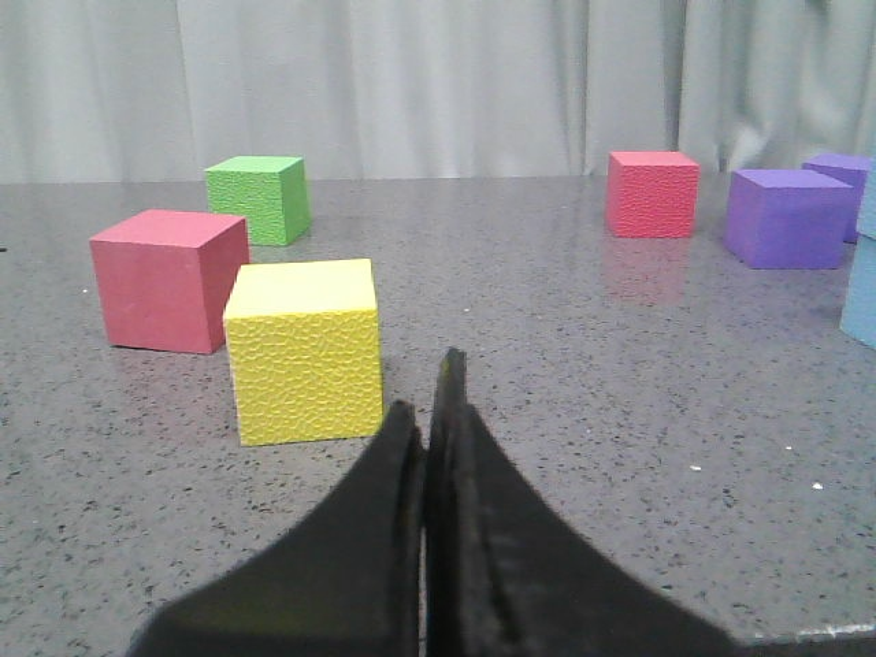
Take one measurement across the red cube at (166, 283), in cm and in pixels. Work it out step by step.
Real span: about 8.1 cm
Edge pixels: (162, 349), (172, 211)
Apparent span = sqrt((172 - 162)^2 + (349 - 211)^2) = 138 px
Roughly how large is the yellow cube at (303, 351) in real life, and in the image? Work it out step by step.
Real span: about 8.0 cm
Edge pixels: (296, 263), (310, 439)
Apparent span = sqrt((310 - 296)^2 + (439 - 263)^2) = 177 px
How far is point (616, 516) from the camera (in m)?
0.24
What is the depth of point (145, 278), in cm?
34.9
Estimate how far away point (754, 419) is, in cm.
30.0
